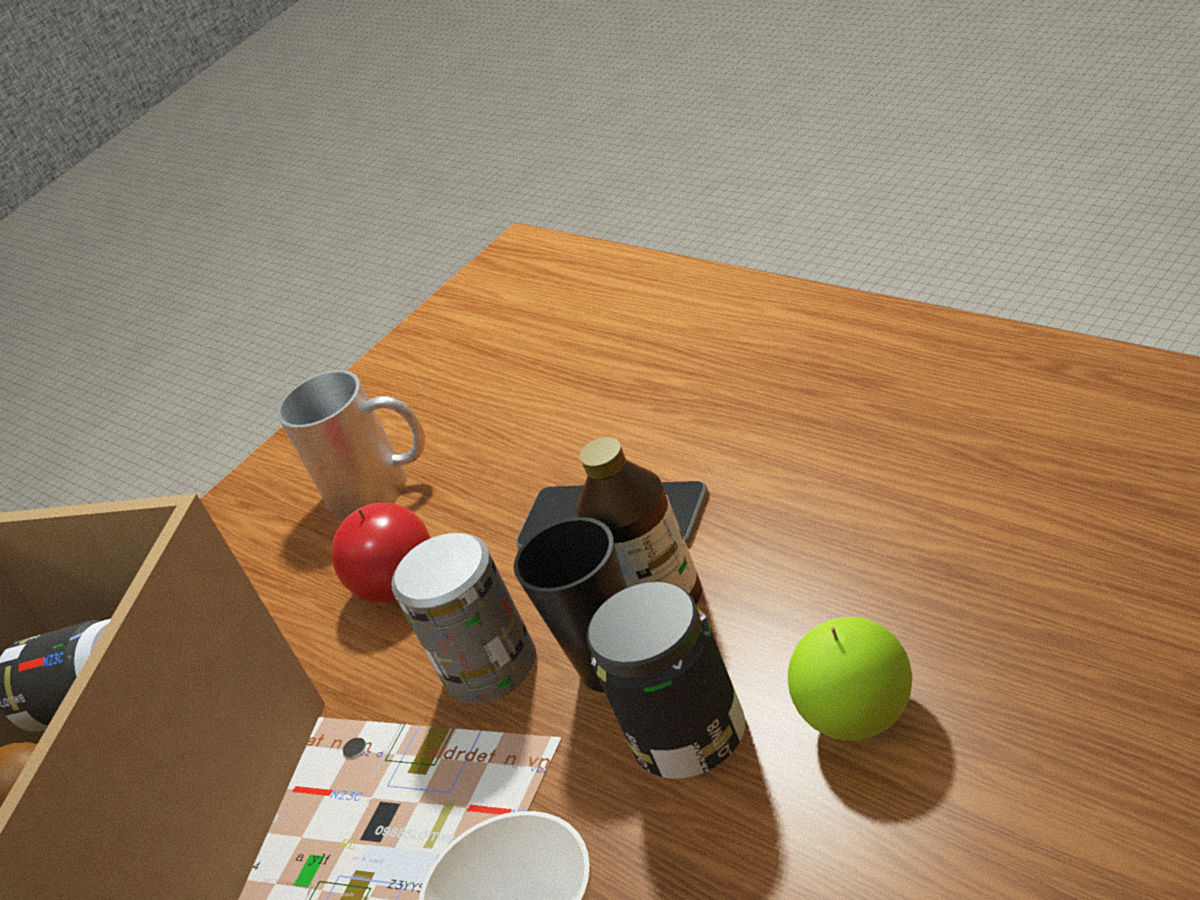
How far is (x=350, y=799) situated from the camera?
1242 millimetres

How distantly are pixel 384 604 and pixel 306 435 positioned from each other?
0.160 m

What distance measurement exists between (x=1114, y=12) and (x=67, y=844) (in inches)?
114.38

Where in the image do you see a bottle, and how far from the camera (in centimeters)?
(636, 518), 121.6 centimeters

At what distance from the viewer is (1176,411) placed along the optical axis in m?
1.278

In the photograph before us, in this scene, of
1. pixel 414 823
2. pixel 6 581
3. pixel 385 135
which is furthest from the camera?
pixel 385 135

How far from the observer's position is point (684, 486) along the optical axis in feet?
4.527

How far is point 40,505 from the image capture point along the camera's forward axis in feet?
10.696

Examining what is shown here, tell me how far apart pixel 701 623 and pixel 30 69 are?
145.79 inches

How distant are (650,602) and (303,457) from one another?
45.6 centimetres

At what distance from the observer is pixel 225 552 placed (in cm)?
122.5

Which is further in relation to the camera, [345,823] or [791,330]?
[791,330]

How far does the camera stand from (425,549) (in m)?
1.255

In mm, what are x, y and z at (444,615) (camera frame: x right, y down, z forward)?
(-109, 116, 1215)

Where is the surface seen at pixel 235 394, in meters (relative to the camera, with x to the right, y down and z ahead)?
(-0.702, -0.107, 3.344)

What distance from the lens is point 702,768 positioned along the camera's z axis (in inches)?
45.13

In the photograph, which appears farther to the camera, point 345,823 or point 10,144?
point 10,144

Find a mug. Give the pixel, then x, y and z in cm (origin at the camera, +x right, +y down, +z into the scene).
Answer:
(347, 441), at (-21.2, -0.7, 145.4)

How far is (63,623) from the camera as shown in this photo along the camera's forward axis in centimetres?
131.8
